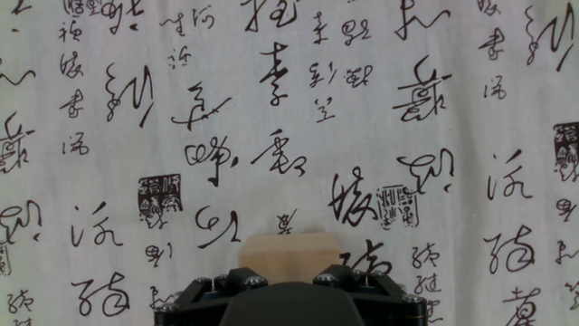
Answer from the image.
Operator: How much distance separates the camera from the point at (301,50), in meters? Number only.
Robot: 0.293
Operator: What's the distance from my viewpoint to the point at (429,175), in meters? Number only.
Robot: 0.294
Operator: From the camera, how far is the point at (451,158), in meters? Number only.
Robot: 0.292
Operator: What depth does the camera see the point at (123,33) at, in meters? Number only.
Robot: 0.297
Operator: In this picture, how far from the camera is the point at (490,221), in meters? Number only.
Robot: 0.292
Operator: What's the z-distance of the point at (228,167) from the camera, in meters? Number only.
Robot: 0.297
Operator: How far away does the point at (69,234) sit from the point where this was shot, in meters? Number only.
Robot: 0.305
